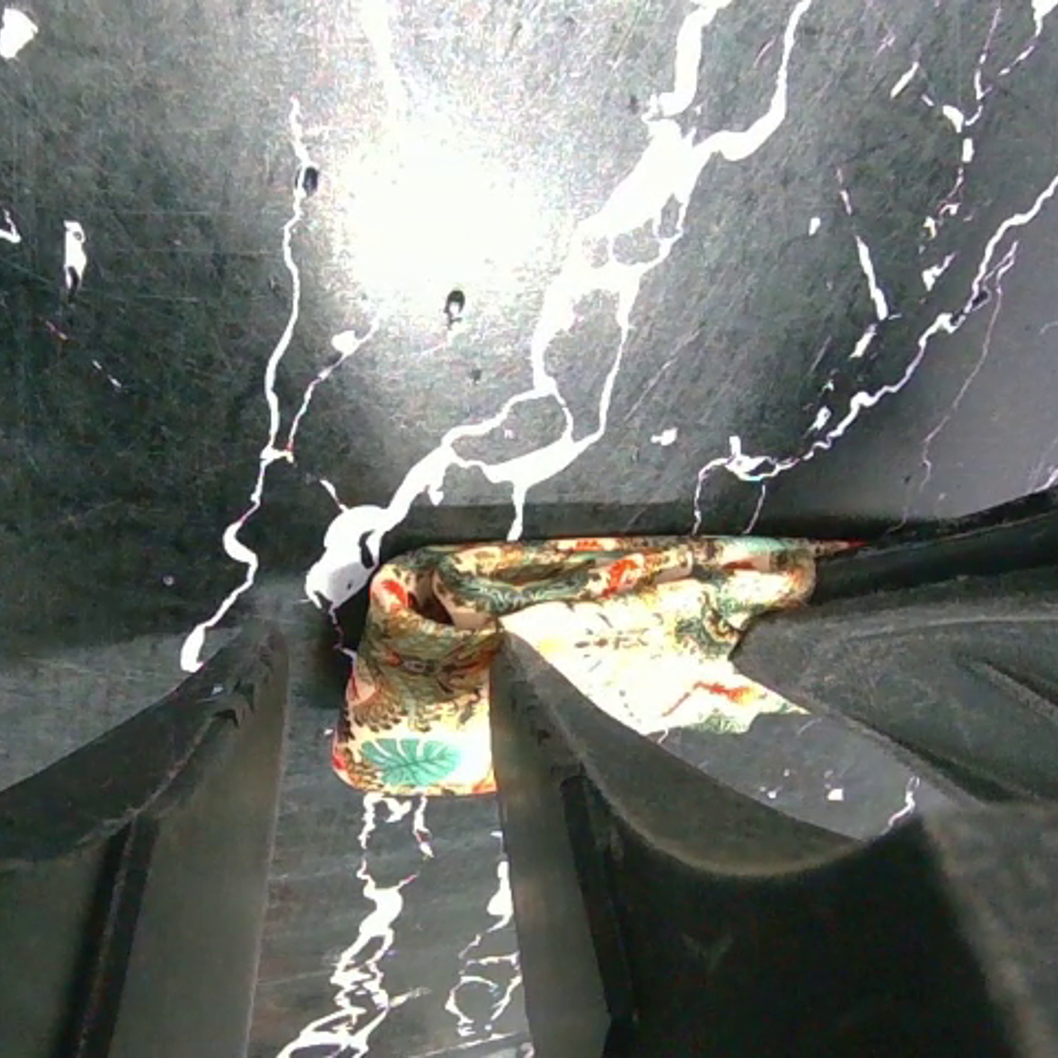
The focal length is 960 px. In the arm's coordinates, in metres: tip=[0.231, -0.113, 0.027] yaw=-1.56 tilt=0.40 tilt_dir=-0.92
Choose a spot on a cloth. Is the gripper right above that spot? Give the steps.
Cloth: at (633, 607)
Going straight down, the gripper lands at: (377, 636)
Error right in the image ≈ 0.043 m
Error up in the image ≈ -0.001 m
Image right, in the arm's axes = (cos(yaw), sin(yaw)) = (cos(-1.56), sin(-1.56)) = (0.011, -1.000)
Image up, in the arm's axes = (-sin(yaw), cos(yaw)) = (1.000, 0.011)
Move = error right × image right + error up × image up = 0.043 × (0.011, -1.000) + (-0.001) × (1.000, 0.011) = (-0.001, -0.043) m
Target = tip + move = (0.231, -0.113) + (-0.001, -0.043) = (0.230, -0.156) m
Length of the move = √((-0.001)² + (-0.043)²) = 0.043 m
Lined up (within 0.02 m)? 0.043 ≥ 0.02, so no
